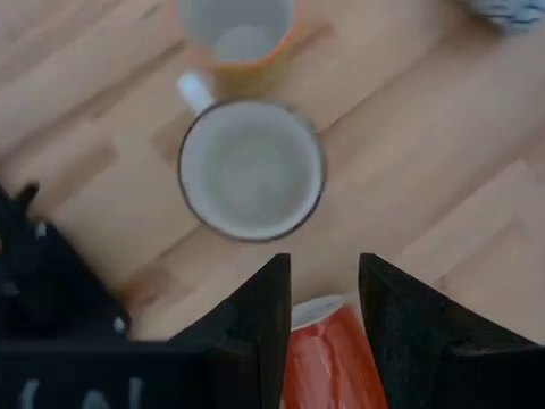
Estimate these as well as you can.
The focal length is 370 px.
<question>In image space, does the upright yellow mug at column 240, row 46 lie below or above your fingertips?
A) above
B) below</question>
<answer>A</answer>
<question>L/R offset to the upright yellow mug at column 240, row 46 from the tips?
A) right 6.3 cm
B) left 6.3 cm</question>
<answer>B</answer>
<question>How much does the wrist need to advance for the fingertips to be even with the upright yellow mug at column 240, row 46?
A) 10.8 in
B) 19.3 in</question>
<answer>A</answer>
